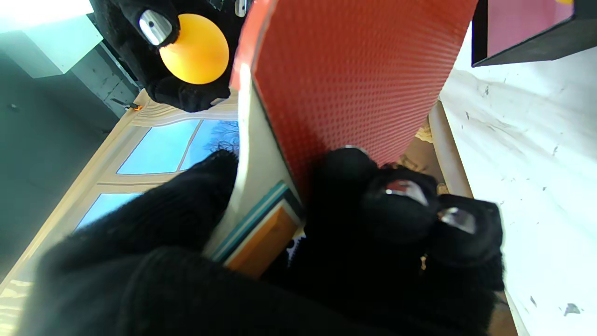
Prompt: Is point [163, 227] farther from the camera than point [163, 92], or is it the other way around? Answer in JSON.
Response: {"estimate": "point [163, 92]"}

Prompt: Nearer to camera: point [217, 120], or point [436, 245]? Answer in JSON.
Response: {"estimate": "point [436, 245]"}

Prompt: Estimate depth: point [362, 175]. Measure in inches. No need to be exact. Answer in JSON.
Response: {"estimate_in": 3}

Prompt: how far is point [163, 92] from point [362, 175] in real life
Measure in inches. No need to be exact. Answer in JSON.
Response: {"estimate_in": 6}

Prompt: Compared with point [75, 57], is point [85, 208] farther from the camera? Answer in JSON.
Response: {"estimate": false}

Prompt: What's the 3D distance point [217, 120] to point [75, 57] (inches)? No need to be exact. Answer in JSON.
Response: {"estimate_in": 72}

